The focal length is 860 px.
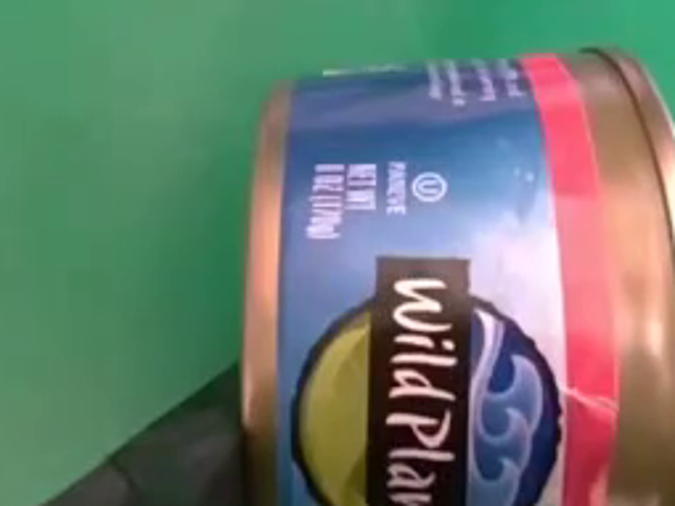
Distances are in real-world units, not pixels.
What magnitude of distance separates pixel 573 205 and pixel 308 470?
3.6cm

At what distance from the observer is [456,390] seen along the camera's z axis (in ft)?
0.26

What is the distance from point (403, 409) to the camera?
8.0 cm

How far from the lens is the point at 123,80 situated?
191 millimetres

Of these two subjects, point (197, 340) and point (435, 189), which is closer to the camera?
point (435, 189)

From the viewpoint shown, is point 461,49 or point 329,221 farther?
point 461,49

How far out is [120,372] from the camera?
0.510 ft

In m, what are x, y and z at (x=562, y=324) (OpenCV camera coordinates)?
(0.021, 0.007, 0.080)

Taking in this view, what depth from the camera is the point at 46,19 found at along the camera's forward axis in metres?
0.20

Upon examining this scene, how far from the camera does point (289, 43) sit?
8.11 inches

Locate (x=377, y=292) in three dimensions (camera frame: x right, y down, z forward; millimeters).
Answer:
(4, 4, 81)

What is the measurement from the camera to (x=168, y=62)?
196 mm

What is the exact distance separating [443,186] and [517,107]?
1.5 centimetres

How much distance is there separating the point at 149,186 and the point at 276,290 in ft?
0.33

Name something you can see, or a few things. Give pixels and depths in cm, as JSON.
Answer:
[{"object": "tin", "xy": [485, 372], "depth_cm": 7.9}]

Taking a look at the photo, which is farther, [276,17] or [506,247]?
[276,17]

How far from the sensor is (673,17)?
23.9 cm
